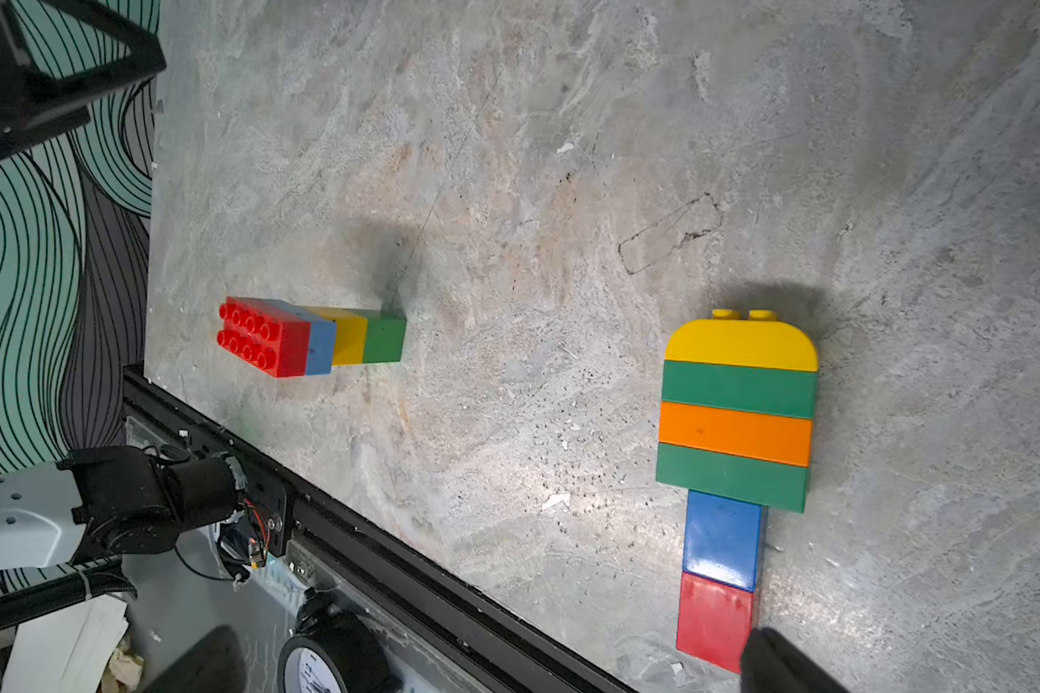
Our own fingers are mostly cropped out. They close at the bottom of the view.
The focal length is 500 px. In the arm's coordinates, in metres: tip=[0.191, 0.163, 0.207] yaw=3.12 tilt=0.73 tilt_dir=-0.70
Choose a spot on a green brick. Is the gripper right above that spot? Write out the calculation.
Green brick: at (747, 480)
Spot straight below the gripper: (698, 480)
Offset right in the picture ≈ 0.021 m
Offset up in the picture ≈ 0.002 m
Picture right, in the arm's axes = (cos(yaw), sin(yaw)) = (cos(3.12), sin(3.12)) = (-1.000, 0.022)
Picture up, in the arm's axes = (-sin(yaw), cos(yaw)) = (-0.022, -1.000)
Move = offset right * picture right + offset up * picture up = 0.021 * (-1.000, 0.022) + 0.002 * (-0.022, -1.000) = (-0.021, -0.002) m
Goal = tip + move = (0.191, 0.163) + (-0.021, -0.002) = (0.170, 0.161) m
Length of the move = sqrt((-0.021)^2 + (-0.002)^2) = 0.021 m
Lined up (within 0.02 m)? 0.021 >= 0.02, so no
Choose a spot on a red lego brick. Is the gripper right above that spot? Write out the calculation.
Red lego brick: at (717, 610)
Spot straight below the gripper: (698, 480)
Offset right in the picture ≈ 0.009 m
Offset up in the picture ≈ -0.057 m
Picture right, in the arm's axes = (cos(yaw), sin(yaw)) = (cos(3.12), sin(3.12)) = (-1.000, 0.022)
Picture up, in the arm's axes = (-sin(yaw), cos(yaw)) = (-0.022, -1.000)
Move = offset right * picture right + offset up * picture up = 0.009 * (-1.000, 0.022) + (-0.057) * (-0.022, -1.000) = (-0.008, 0.057) m
Goal = tip + move = (0.191, 0.163) + (-0.008, 0.057) = (0.183, 0.220) m
Length of the move = sqrt((-0.008)^2 + 0.057^2) = 0.058 m
Lined up (within 0.02 m)? 0.058 >= 0.02, so no
